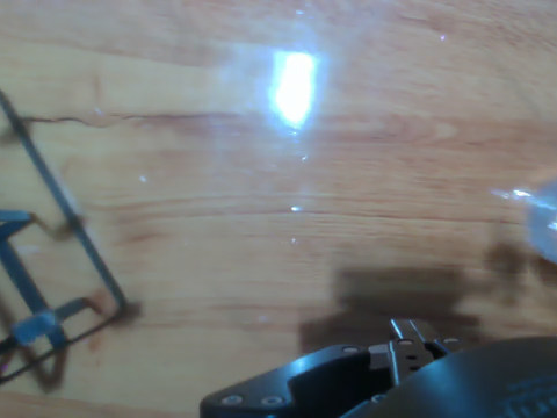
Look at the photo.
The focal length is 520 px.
- Roughly how far is point (139, 228) from point (30, 60) in the actual scene?
- 5.9 inches
- Camera-to-point (552, 152) range?
- 15.5 inches
- Of point (30, 60) and point (37, 331), which one is farther from the camera?
- Point (30, 60)
- how far between point (178, 196) and point (226, 216)
- 1.6 inches
- Taking 12 inches as the threshold, is point (226, 216) beyond it from the camera? Answer yes or no.
- Yes
